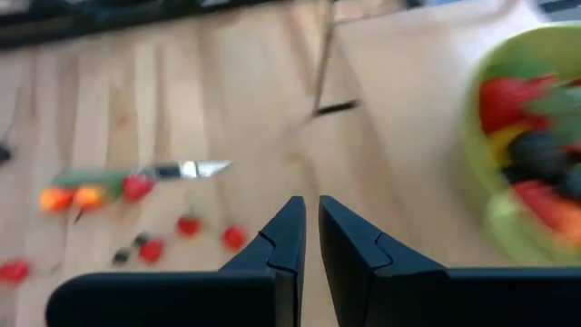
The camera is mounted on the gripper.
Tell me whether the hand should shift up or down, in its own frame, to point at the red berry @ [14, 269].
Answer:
down
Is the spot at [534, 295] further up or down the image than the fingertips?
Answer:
down
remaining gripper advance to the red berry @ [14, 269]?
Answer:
157 mm
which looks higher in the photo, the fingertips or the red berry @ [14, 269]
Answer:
the fingertips
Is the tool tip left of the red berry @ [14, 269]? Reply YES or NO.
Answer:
NO
